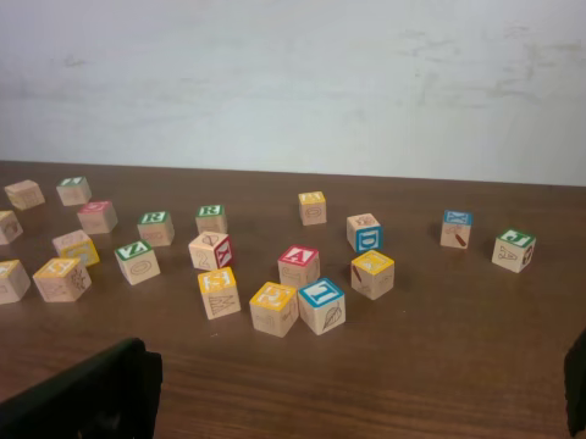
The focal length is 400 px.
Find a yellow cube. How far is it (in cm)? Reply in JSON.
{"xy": [272, 303], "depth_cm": 33.1}
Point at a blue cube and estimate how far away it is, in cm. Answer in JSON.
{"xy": [321, 303], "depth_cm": 33.0}
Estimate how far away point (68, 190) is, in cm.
56.2
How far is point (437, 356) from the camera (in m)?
0.315
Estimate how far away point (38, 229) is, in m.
0.510
